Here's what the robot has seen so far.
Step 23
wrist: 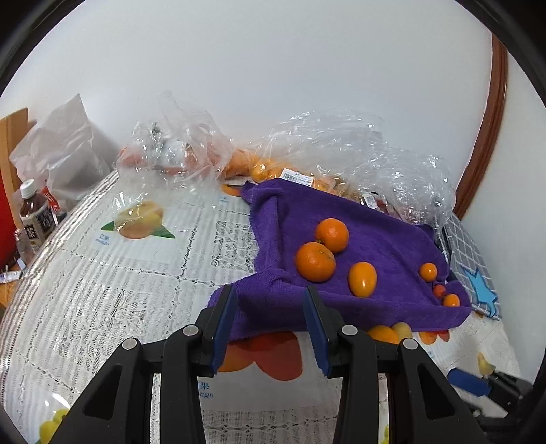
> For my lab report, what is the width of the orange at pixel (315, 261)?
About 0.042 metres
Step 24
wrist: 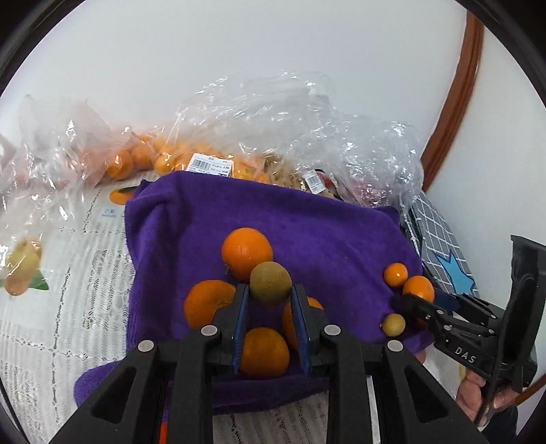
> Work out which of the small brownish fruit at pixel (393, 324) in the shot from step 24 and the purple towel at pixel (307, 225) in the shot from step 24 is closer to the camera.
The small brownish fruit
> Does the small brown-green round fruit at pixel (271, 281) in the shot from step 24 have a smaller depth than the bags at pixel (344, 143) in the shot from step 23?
Yes
